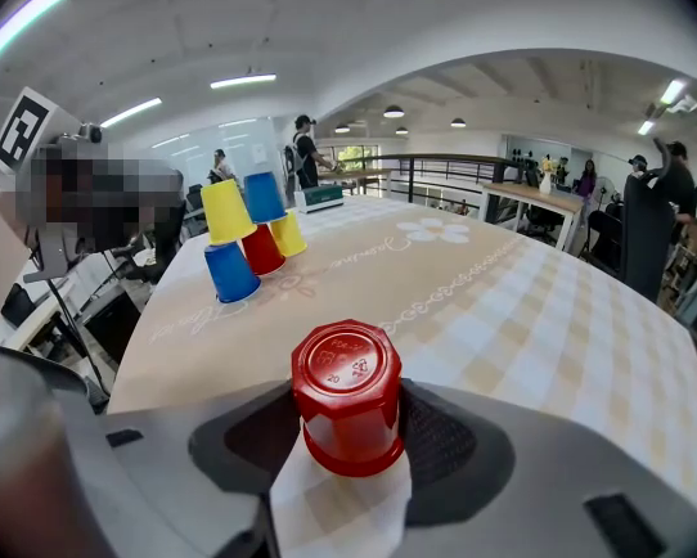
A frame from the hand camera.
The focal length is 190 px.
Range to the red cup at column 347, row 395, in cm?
6.9 cm
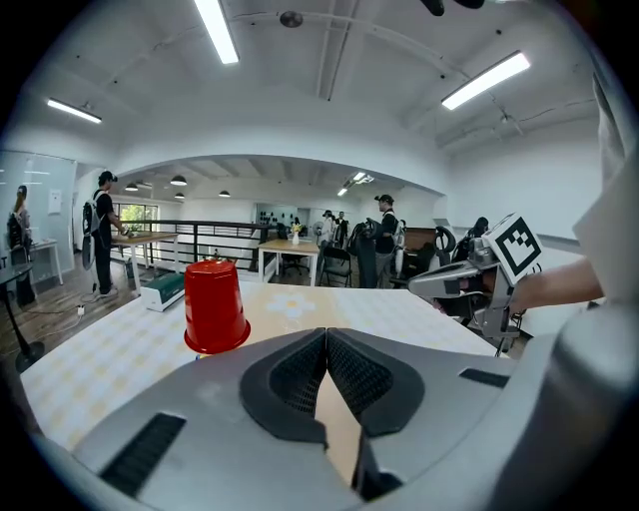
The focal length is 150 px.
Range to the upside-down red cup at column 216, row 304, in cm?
11.4 cm
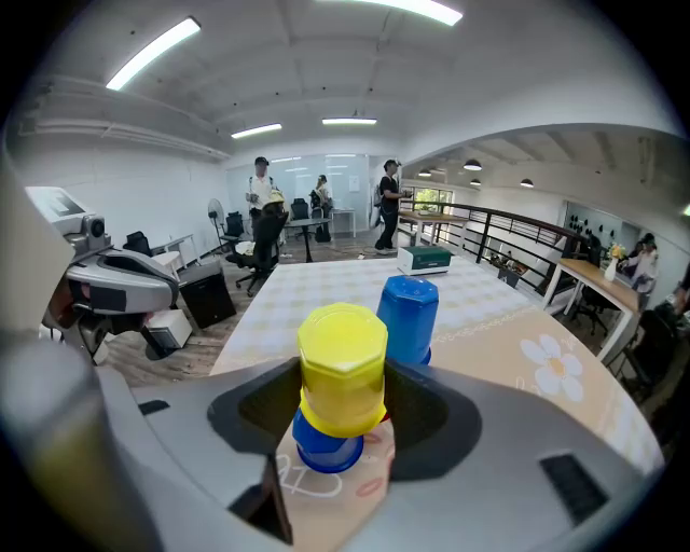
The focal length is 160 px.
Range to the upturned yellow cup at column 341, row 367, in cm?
8.2 cm
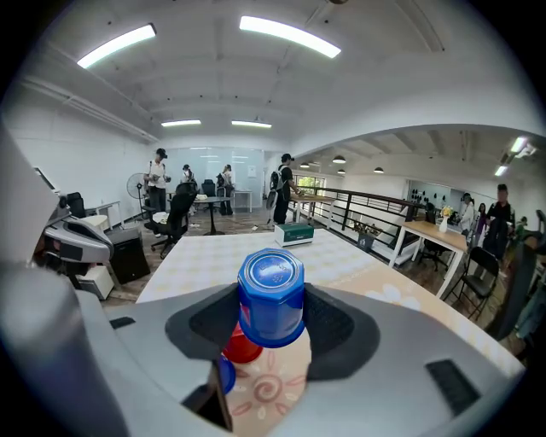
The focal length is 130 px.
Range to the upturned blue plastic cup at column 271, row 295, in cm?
8.7 cm
